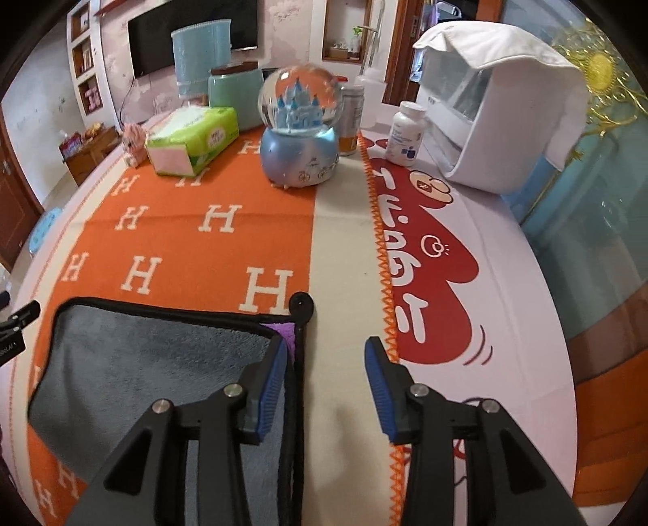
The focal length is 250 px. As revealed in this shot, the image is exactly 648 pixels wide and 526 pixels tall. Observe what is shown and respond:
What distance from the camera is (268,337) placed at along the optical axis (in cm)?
17.6

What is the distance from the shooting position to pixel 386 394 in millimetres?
80

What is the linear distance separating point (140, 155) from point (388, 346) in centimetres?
51.5

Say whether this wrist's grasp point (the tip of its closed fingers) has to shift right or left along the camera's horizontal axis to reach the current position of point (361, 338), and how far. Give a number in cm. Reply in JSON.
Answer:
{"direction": "right", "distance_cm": 2.8}

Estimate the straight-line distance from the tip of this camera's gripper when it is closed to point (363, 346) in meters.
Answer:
0.074

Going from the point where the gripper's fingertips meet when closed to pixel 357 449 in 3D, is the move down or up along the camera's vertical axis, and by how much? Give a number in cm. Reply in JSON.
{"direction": "down", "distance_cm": 8.9}

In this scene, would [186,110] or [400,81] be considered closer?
[186,110]

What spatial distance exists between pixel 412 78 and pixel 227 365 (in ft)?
4.788

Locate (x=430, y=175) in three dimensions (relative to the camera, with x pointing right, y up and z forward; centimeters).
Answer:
(17.0, 16.6, 35.0)

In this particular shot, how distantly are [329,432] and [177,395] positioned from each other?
11.9 centimetres

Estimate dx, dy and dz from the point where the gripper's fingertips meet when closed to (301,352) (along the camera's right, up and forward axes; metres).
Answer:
(-0.019, -0.018, 0.046)

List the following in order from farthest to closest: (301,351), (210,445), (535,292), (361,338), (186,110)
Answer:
(186,110), (535,292), (361,338), (301,351), (210,445)

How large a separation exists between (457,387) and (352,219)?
204 mm

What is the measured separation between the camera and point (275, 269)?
0.755ft

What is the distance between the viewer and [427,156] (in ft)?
1.270

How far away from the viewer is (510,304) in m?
0.229

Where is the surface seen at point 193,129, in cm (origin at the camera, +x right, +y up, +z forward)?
(-19.2, 21.6, 27.6)

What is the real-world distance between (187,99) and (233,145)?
228mm

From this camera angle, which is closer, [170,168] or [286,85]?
[286,85]

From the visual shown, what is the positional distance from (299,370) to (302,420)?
0.037 metres

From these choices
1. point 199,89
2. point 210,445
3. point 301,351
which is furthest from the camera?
point 199,89

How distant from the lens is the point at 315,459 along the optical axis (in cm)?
14.3

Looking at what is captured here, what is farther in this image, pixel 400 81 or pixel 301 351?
pixel 400 81

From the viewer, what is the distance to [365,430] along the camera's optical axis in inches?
6.22

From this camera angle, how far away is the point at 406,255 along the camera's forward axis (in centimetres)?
25.3

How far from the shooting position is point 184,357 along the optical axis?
167 millimetres

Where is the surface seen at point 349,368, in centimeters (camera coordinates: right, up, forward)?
(1.9, -7.1, 18.5)
